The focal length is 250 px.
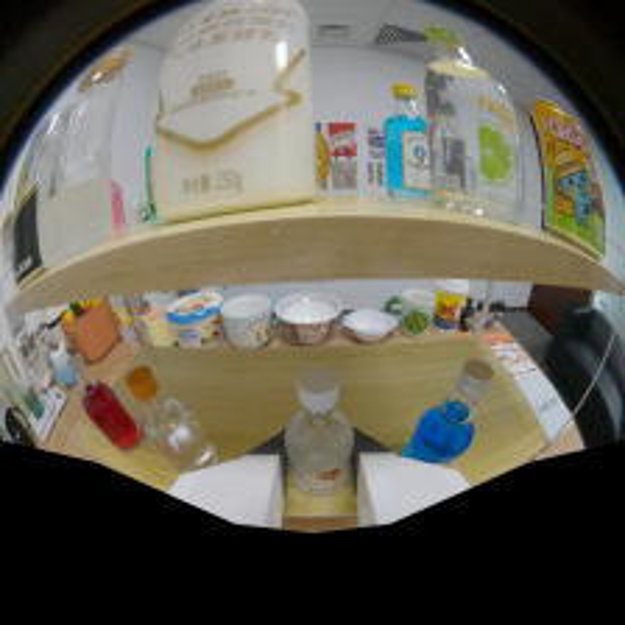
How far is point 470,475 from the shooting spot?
12.3 cm

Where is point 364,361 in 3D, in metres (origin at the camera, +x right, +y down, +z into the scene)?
(0.057, 0.052, 0.261)

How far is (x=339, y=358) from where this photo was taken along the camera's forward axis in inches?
10.53

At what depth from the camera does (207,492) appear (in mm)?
59

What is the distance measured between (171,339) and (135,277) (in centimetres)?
60.6

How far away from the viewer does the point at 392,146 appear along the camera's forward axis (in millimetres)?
128

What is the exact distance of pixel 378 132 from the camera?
1395 mm

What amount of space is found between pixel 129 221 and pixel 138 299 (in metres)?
0.861

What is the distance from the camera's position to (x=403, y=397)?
209 millimetres

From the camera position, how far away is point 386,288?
6.551ft

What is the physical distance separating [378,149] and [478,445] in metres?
1.915

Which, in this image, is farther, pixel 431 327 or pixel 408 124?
pixel 431 327

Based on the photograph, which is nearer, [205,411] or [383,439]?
[383,439]

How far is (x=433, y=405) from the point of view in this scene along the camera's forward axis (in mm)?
195

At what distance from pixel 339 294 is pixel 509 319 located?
185.8cm

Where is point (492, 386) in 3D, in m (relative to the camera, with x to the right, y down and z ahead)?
(0.194, 0.078, 0.201)

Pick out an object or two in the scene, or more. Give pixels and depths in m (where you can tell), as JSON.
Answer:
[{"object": "wooden tabletop", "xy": [378, 383], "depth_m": 0.229}, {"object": "dark office chair", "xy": [592, 369]}, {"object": "clear bottle", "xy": [319, 445]}, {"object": "pale wooden shelf", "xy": [350, 230], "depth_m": 0.037}, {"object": "white wall", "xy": [355, 85]}]

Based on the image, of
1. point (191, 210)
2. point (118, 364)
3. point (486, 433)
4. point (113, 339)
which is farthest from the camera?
point (113, 339)
